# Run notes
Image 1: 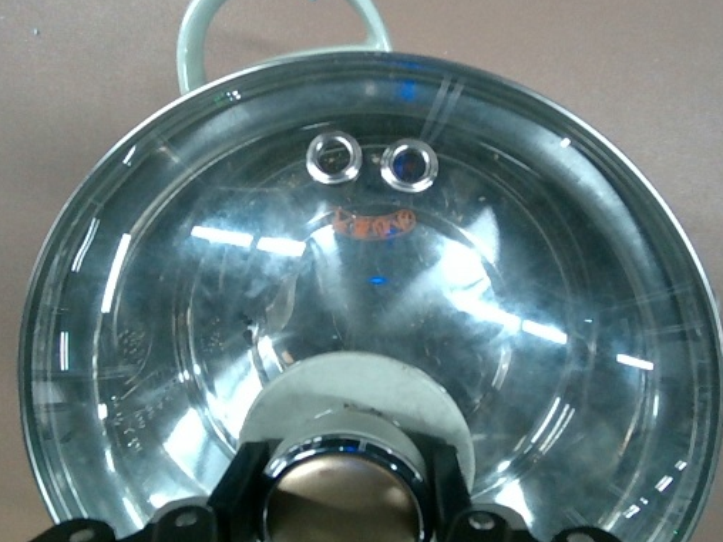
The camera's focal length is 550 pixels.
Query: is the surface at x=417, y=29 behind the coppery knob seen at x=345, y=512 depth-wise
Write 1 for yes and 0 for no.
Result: 1
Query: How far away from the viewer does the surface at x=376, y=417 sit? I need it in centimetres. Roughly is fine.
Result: The camera is 15 centimetres from the surface at x=376, y=417.
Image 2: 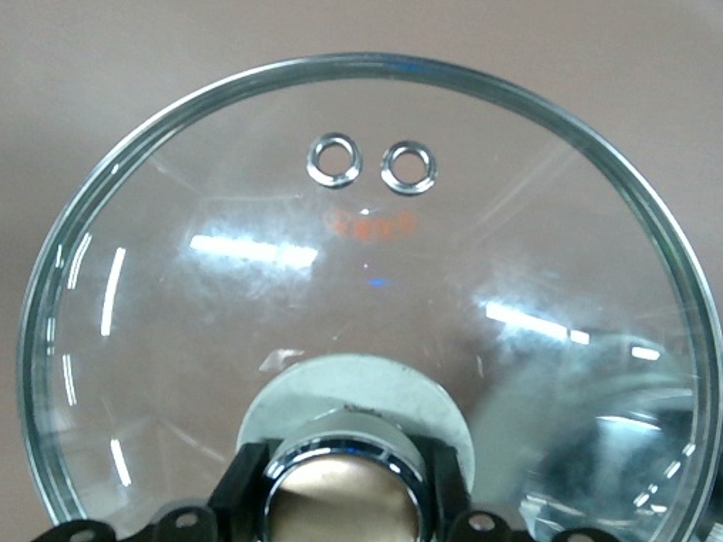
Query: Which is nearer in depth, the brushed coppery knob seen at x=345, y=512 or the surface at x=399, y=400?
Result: The brushed coppery knob seen at x=345, y=512 is nearer.
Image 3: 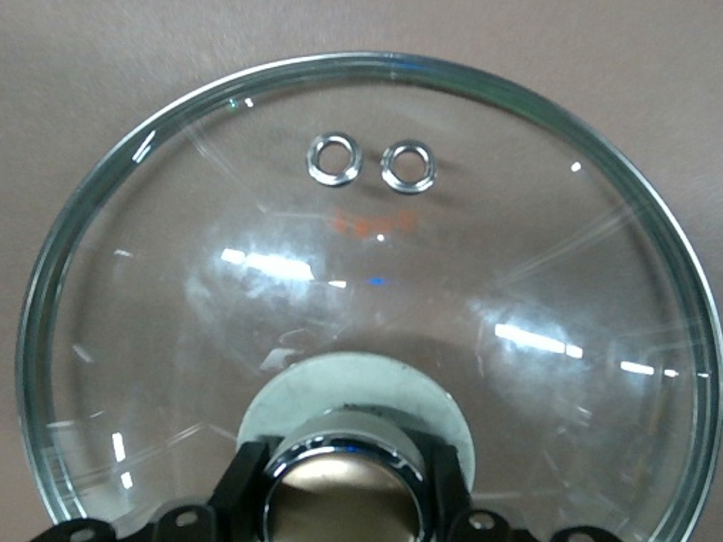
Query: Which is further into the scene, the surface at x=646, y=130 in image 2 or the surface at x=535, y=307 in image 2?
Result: The surface at x=646, y=130 in image 2 is deeper.
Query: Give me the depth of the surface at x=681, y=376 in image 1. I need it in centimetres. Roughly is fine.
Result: That's 17 centimetres.
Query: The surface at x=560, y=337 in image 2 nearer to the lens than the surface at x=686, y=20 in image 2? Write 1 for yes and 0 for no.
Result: 1
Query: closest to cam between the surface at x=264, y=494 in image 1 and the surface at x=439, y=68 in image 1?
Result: The surface at x=264, y=494 in image 1, I think.
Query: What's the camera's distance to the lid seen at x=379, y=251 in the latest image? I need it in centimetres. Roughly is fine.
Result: Roughly 17 centimetres.
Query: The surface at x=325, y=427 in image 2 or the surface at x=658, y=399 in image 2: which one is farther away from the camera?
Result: The surface at x=658, y=399 in image 2 is more distant.
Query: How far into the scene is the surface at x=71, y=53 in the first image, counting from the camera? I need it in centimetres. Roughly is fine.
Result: 30 centimetres, roughly.
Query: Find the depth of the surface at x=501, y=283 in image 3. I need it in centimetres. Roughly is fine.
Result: Approximately 17 centimetres.
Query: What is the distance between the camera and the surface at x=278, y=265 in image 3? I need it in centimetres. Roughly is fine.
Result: Roughly 18 centimetres from the viewpoint.
